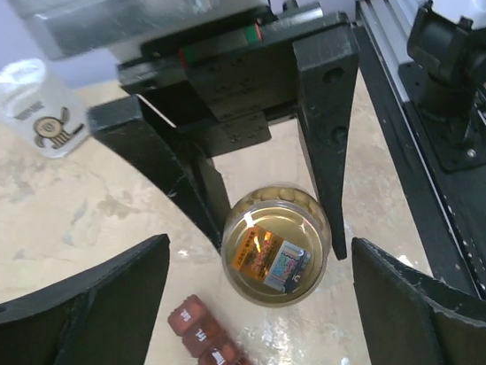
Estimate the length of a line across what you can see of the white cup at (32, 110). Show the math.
Actual size: about 10.0 cm
Opposite edges: (13, 130), (62, 81)
Apparent size = sqrt((62 - 13)^2 + (130 - 81)^2) = 69 px
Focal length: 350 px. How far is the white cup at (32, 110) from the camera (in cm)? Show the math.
Depth = focal length * actual size / apparent size = 350 * 10.0 / 69 = 50.7 cm
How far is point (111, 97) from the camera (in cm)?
62.7
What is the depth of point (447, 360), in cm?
6.9
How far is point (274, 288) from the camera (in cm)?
12.9
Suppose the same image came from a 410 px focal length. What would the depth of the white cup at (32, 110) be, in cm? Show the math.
Depth = focal length * actual size / apparent size = 410 * 10.0 / 69 = 59.4 cm
